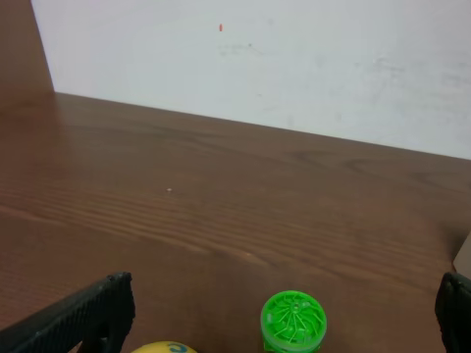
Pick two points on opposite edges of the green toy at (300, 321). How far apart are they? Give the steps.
Real size ≈ 5.0 cm
Opposite edges: (261, 321), (326, 321)
Apparent size = 326 - 261 = 65 px
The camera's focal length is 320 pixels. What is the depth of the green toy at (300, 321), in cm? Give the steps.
Depth = focal length · real size / apparent size = 320 · 5.0 / 65 = 24.6 cm
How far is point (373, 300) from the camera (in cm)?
30.2
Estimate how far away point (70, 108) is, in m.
0.591
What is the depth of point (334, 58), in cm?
53.8
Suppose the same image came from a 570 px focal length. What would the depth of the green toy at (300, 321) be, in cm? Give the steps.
Depth = focal length · real size / apparent size = 570 · 5.0 / 65 = 43.8 cm
